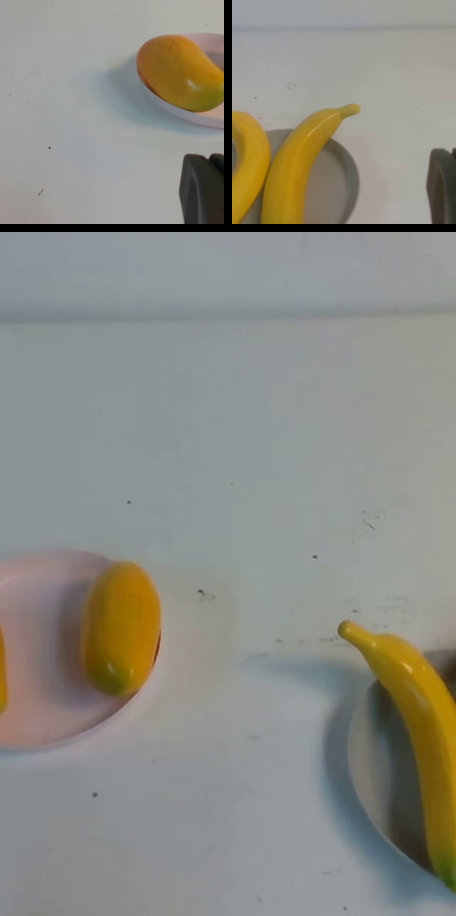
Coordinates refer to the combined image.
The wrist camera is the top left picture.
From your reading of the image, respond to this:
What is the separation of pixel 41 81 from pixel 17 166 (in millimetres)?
135

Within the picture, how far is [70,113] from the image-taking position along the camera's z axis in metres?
0.32

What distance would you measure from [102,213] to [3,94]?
0.645 feet

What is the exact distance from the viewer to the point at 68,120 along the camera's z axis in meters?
0.31

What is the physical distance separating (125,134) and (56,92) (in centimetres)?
10.9

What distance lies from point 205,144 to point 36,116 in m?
0.18

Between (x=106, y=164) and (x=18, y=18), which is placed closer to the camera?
(x=106, y=164)

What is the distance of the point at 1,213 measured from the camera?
22.8cm

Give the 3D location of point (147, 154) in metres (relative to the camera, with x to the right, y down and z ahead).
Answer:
(0.034, 0.042, 0.276)

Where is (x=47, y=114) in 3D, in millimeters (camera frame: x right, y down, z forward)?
(-73, 3, 316)

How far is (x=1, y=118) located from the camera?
1.015 feet

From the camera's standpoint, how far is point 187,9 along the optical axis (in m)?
0.54

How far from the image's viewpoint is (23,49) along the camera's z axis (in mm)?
422

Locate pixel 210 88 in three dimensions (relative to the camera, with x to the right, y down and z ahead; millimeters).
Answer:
(93, -22, 274)

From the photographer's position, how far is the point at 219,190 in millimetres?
86

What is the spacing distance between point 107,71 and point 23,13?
0.797 feet

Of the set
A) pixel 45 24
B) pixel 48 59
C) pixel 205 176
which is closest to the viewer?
pixel 205 176

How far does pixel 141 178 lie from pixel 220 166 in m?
0.16

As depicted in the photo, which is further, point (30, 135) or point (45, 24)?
point (45, 24)

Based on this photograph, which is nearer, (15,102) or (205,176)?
(205,176)

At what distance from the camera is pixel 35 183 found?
0.25 m

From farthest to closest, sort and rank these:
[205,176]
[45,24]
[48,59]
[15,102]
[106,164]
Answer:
[45,24], [48,59], [15,102], [106,164], [205,176]

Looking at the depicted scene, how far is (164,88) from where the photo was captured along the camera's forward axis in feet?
0.97
